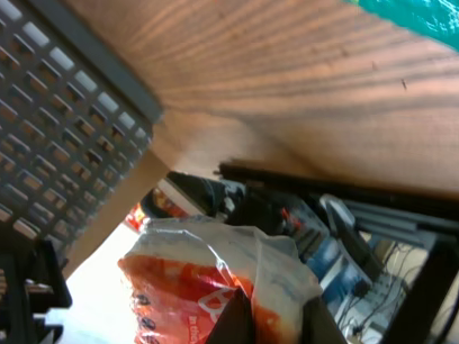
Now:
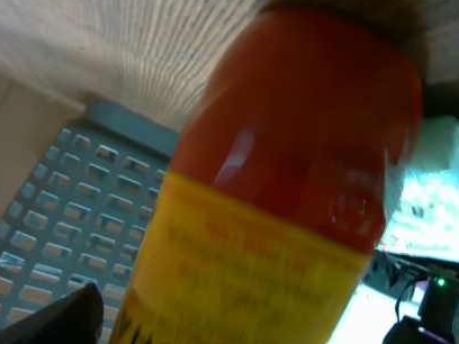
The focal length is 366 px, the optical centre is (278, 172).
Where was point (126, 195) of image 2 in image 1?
out of view
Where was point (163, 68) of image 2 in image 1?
out of view
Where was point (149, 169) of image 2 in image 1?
out of view
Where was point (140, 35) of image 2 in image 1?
out of view
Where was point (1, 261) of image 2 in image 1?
out of view
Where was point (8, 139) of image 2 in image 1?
out of view
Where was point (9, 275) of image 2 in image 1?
out of view
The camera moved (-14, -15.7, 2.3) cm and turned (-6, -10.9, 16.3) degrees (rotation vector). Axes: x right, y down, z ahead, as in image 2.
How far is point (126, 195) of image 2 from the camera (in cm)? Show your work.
Match in image 1: out of view, so can't triangulate
Depth by eye ≈ 40.2 cm
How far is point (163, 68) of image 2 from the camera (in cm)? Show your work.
Match in image 1: out of view, so can't triangulate
Depth by eye ≈ 19.1 cm
